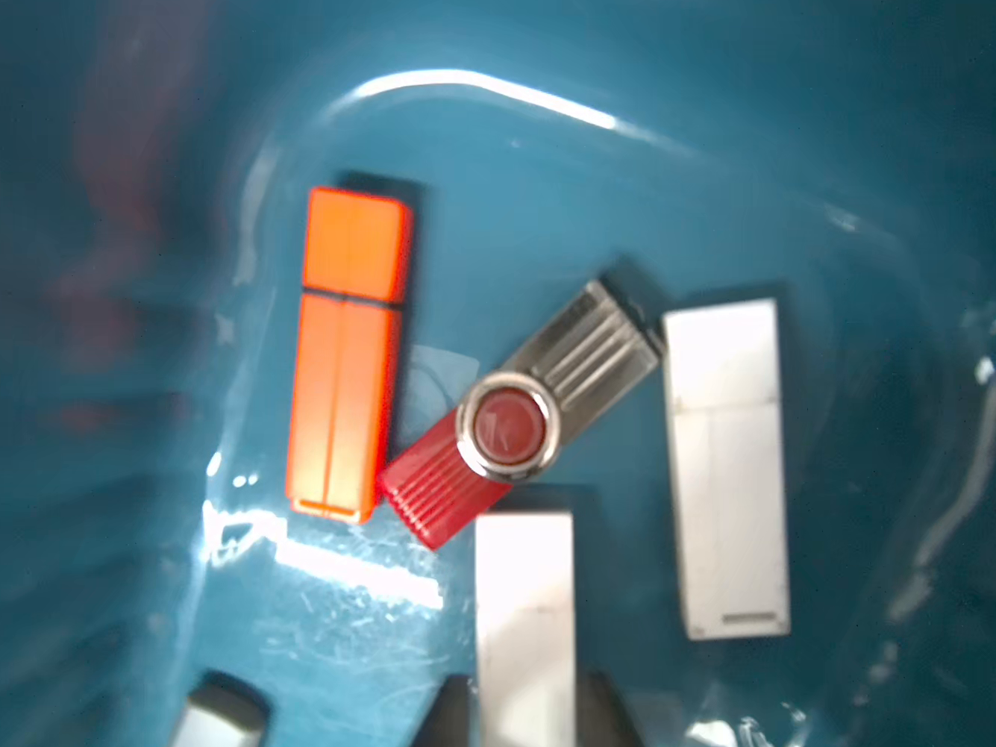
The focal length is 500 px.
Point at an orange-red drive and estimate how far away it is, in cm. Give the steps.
Pixel: (361, 227)
Endpoints: (297, 351), (396, 360)
Size in pixels = √((396 − 297)² + (360 − 351)²) = 99 px
Physical size ≈ 1.7 cm
Depth = focal length × physical size / size in pixels = 500 × 1.7 / 99 = 8.6 cm
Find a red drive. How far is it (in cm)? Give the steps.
Pixel: (590, 354)
Endpoints: (403, 520), (632, 318)
Size in pixels = √((632 − 403)² + (520 − 318)²) = 305 px
Physical size ≈ 5.2 cm
Depth = focal length × physical size / size in pixels = 500 × 5.2 / 305 = 8.5 cm
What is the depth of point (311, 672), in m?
0.107
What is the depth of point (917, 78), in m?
0.060
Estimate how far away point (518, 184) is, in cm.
8.8
